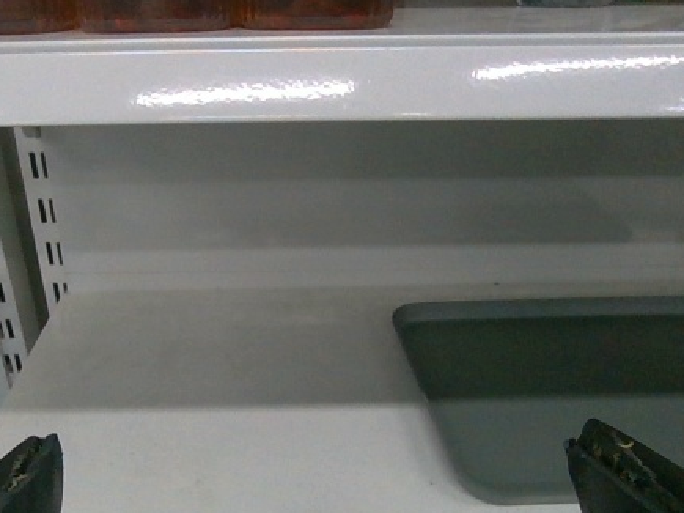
1. Quick one: depth of the glossy white metal shelf board at (456, 59)? Tell me briefly.
22.6cm from the camera.
2. Identify whether the glossy white metal shelf board at (456, 59) is left or right of the gripper in the image. Tell me briefly.
Right, no doubt.
